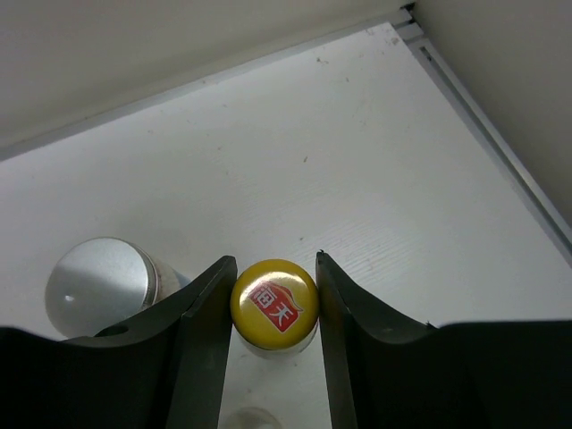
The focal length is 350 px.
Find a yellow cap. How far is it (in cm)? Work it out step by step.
Pixel: (274, 299)
Edges: (274, 259), (274, 349)
Size in the image = 349 − 259 = 90 px
True size ≈ 3.3 cm
Depth = focal length × true size ÷ size in the image = 350 × 3.3 ÷ 90 = 12.8 cm
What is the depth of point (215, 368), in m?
0.103
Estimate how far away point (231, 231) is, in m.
0.358
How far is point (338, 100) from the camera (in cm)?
41.4
